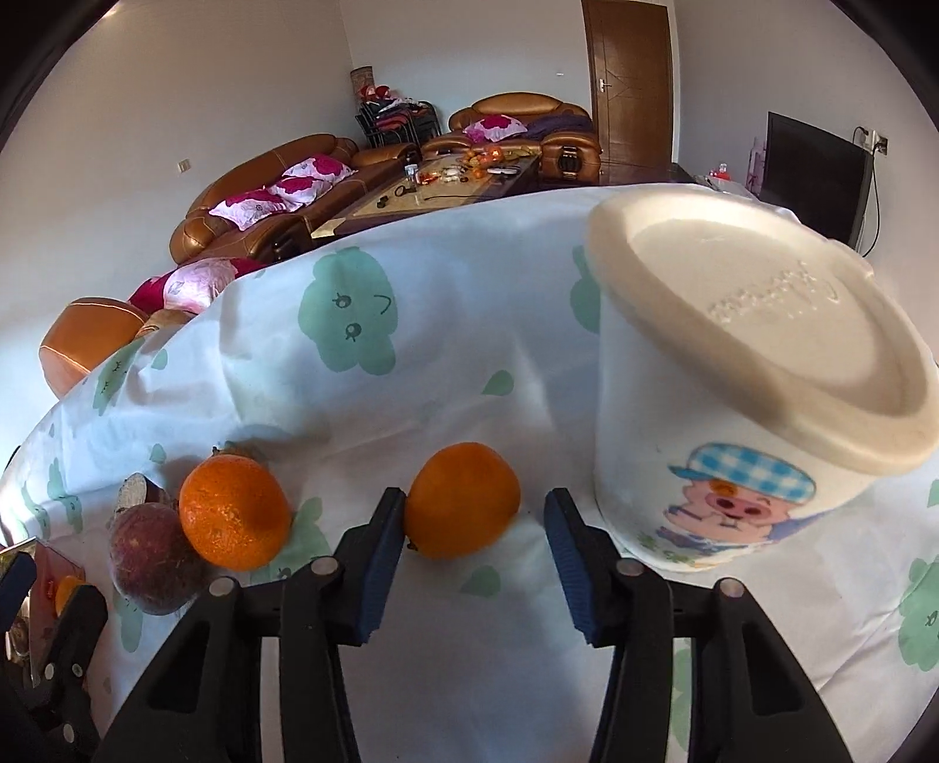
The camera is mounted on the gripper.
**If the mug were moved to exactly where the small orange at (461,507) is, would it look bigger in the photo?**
no

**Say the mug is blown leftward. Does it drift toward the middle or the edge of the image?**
the middle

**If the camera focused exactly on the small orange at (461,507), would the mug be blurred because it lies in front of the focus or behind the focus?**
in front of the focus

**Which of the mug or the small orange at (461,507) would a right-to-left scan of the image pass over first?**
the mug

